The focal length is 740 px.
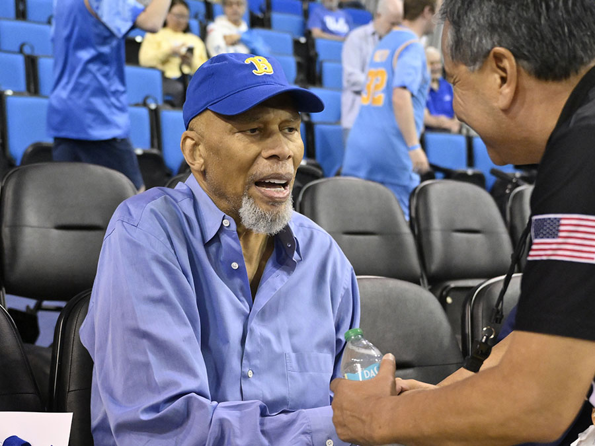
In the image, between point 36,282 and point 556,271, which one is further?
point 36,282

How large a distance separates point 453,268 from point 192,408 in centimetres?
229

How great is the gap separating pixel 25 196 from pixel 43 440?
152cm

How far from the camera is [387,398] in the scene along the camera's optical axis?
1.23 m

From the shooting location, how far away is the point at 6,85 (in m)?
5.96

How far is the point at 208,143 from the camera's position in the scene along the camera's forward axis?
5.91 feet

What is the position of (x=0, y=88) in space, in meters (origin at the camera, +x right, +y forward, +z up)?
(-2.22, 5.63, 1.01)

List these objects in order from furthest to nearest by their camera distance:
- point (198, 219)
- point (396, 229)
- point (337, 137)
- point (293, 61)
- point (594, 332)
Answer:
point (293, 61)
point (337, 137)
point (396, 229)
point (198, 219)
point (594, 332)

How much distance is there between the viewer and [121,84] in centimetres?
375

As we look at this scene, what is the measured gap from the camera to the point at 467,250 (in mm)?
3599

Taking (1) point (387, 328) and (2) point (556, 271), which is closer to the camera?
(2) point (556, 271)

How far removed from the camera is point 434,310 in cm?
232

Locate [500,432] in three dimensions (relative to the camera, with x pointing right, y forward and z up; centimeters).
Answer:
(29, 106, -30)

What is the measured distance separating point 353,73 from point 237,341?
15.5 ft

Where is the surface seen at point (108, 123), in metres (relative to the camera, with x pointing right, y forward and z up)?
(-0.92, 3.63, 0.48)

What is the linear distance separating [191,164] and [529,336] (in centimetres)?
107

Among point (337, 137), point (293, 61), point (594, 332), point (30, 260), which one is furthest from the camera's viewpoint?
point (293, 61)

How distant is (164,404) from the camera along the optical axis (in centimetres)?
147

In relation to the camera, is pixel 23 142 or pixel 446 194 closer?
pixel 446 194

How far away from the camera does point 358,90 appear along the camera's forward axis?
6008mm

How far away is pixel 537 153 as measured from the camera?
48.1 inches

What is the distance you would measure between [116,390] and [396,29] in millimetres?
3506

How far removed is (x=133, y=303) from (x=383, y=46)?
3410 millimetres
